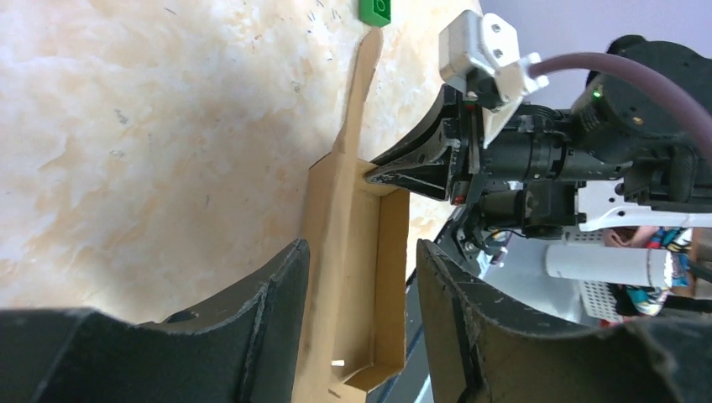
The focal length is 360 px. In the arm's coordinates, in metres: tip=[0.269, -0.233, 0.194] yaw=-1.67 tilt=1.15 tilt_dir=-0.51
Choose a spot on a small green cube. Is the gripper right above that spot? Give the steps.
Small green cube: pixel (374, 16)
Going straight down, the gripper lands at: (208, 247)
Gap right in the picture ≈ 0.159 m
Gap up in the picture ≈ 0.258 m
Picture right, in the arm's axes = (cos(yaw), sin(yaw)) = (cos(-1.67), sin(-1.67)) = (-0.099, -0.995)
Picture up, in the arm's axes = (-sin(yaw), cos(yaw)) = (0.995, -0.099)
Move = gap right × picture right + gap up × picture up = 0.159 × (-0.099, -0.995) + 0.258 × (0.995, -0.099) = (0.241, -0.184) m
Goal = tip + move = (0.269, -0.233) + (0.241, -0.184) = (0.510, -0.417) m
Distance to move = √(0.241² + (-0.184)²) = 0.303 m
Lined up (within 0.02 m)? 0.303 ≥ 0.02, so no
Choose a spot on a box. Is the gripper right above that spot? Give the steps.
Box: pixel (354, 310)
Going straight down, the gripper lands at: (208, 247)
Gap right in the picture ≈ 0.137 m
Gap up in the picture ≈ -0.060 m
Picture right, in the arm's axes = (cos(yaw), sin(yaw)) = (cos(-1.67), sin(-1.67)) = (-0.099, -0.995)
Picture up, in the arm's axes = (-sin(yaw), cos(yaw)) = (0.995, -0.099)
Move = gap right × picture right + gap up × picture up = 0.137 × (-0.099, -0.995) + (-0.060) × (0.995, -0.099) = (-0.073, -0.130) m
Goal = tip + move = (0.269, -0.233) + (-0.073, -0.130) = (0.196, -0.363) m
Distance to move = √((-0.073)² + (-0.130)²) = 0.149 m
Lined up (within 0.02 m)? 0.149 ≥ 0.02, so no
